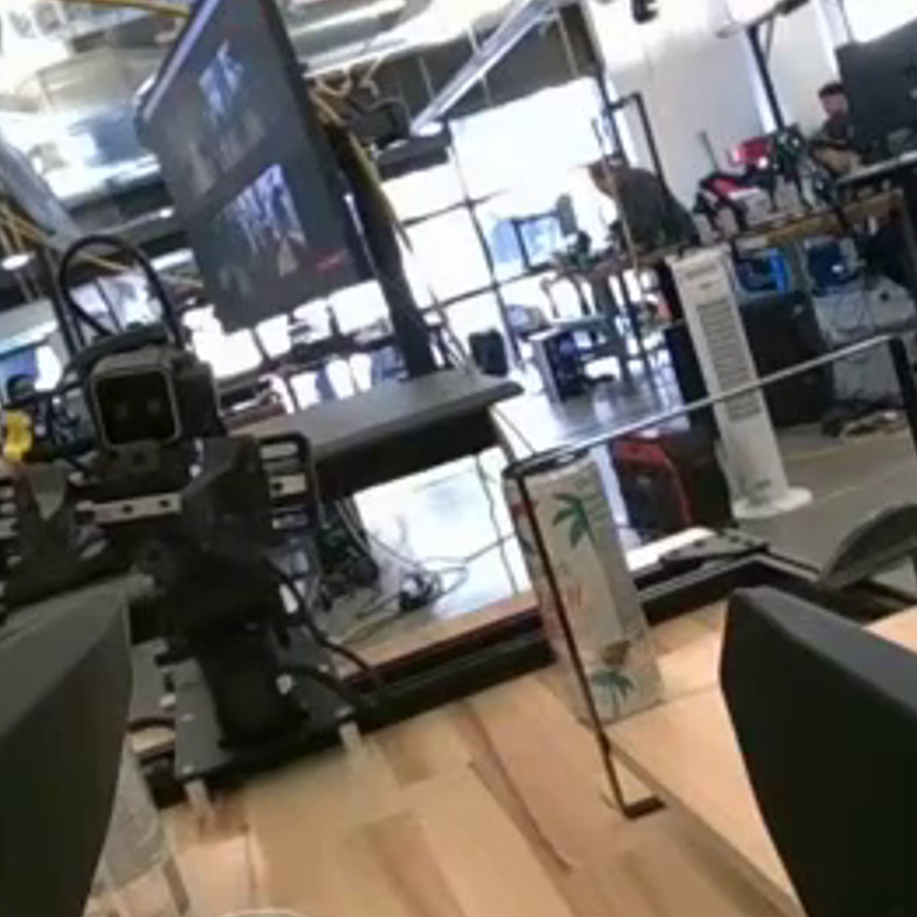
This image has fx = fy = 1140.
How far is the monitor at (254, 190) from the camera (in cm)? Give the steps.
Actual size ≈ 34.5 cm
Opposite edges: (191, 20), (296, 302)
Size in pixels = √((296 - 191)² + (302 - 20)²) = 301 px
Distance = focal length × actual size / size in pixels = 1140 × 34.5 / 301 = 130.7 cm
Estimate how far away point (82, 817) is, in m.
0.091
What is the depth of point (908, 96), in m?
4.101
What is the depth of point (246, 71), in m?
1.163
